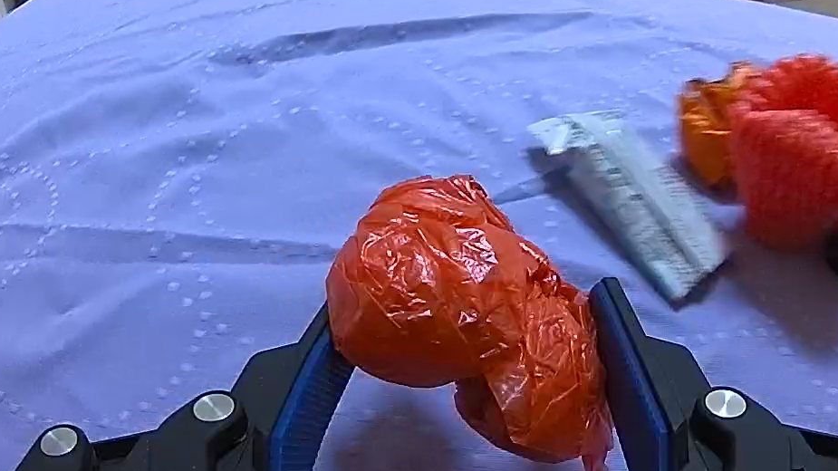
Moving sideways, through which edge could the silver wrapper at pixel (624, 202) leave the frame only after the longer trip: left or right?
left
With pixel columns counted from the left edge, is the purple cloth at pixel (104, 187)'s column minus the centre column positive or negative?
negative
